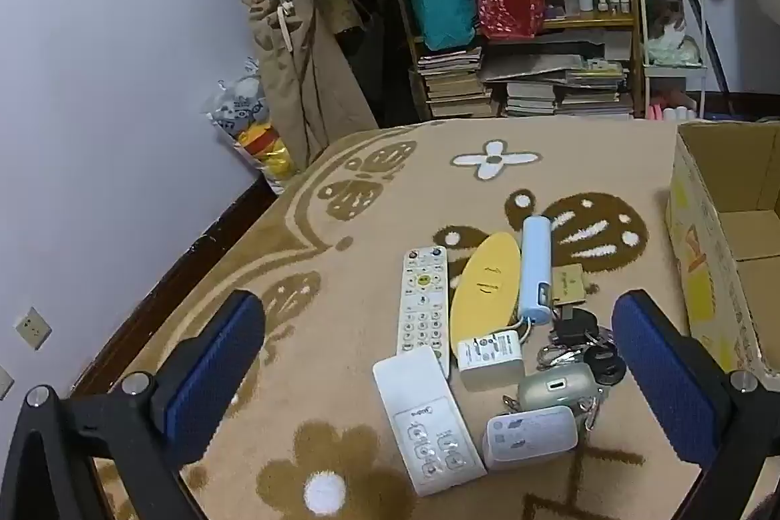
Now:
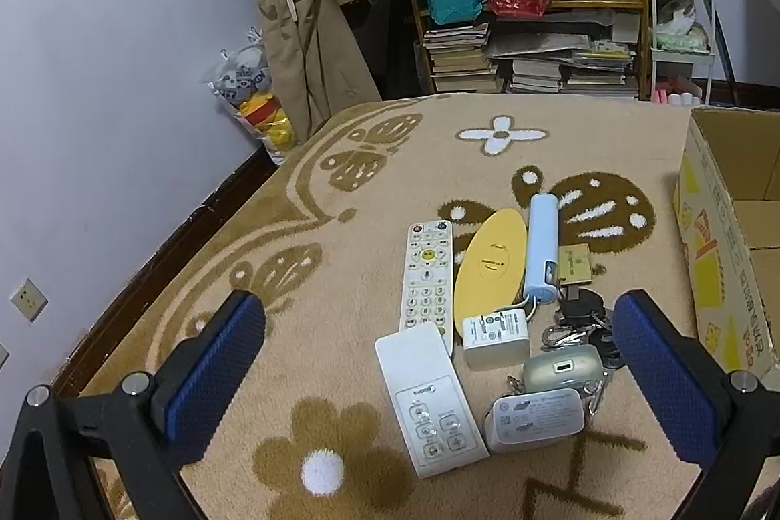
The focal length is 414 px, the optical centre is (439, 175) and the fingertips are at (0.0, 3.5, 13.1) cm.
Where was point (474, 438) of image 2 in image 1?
[471, 456]
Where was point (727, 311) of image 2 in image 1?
[718, 324]
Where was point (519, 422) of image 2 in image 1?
[513, 440]
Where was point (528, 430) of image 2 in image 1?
[522, 447]
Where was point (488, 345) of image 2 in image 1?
[482, 367]
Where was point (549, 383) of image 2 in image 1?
[543, 402]
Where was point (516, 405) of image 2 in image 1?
[510, 423]
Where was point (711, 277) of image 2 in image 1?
[703, 290]
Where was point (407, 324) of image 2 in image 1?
[404, 348]
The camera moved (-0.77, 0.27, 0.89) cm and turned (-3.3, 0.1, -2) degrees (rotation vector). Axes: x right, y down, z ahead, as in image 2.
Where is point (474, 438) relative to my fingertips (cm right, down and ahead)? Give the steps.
Same point in image 1: (471, 456)
Lens distortion: too large to triangulate
Estimated depth ≈ 22.7 cm
Right of the camera ≈ 2.3 cm
Down from the camera ≈ 17.0 cm
From the fingertips = (right, down, depth) - fingertips = (2.3, 17.0, 22.7) - (0.0, 3.5, 13.1) = (2.3, 13.5, 9.6) cm
Would closing now pinch that exact spot? no
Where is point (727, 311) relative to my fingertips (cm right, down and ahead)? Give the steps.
Same point in image 1: (718, 324)
Lens distortion: too large to triangulate
Estimated depth ≈ 21.3 cm
Right of the camera ≈ 19.1 cm
Down from the camera ≈ 9.0 cm
From the fingertips = (right, down, depth) - fingertips = (19.1, 9.0, 21.3) - (0.0, 3.5, 13.1) = (19.1, 5.5, 8.2) cm
Would closing now pinch that exact spot? no
